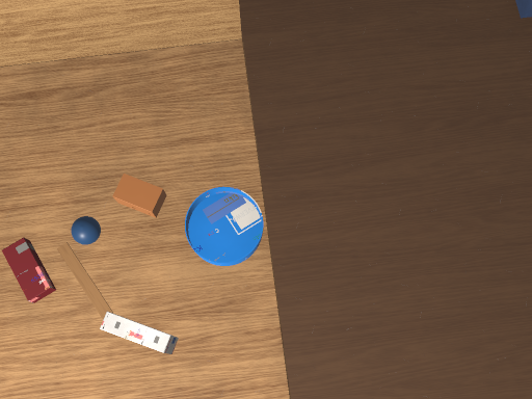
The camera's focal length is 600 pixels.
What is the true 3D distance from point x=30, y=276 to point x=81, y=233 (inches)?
4
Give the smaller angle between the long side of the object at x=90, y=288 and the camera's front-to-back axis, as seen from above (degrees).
36
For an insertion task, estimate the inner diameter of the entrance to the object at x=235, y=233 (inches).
4
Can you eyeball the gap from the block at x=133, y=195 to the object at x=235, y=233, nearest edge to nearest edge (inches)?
2
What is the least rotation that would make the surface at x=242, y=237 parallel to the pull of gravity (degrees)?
90
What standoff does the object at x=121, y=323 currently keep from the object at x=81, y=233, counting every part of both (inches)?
4
